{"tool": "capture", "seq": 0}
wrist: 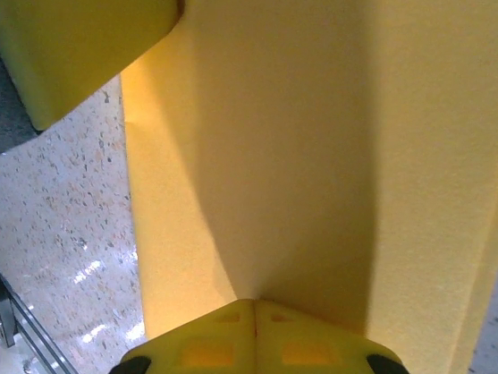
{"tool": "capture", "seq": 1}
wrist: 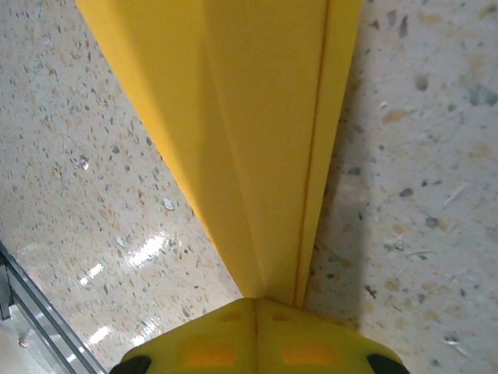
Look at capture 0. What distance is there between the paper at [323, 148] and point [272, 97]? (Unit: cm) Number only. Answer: 1.5
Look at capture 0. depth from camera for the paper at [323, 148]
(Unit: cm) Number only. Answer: 6.7
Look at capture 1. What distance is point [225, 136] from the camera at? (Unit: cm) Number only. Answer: 8.4
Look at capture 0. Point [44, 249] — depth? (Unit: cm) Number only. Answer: 19.7
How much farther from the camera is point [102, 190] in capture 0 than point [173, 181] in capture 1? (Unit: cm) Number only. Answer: 2.6
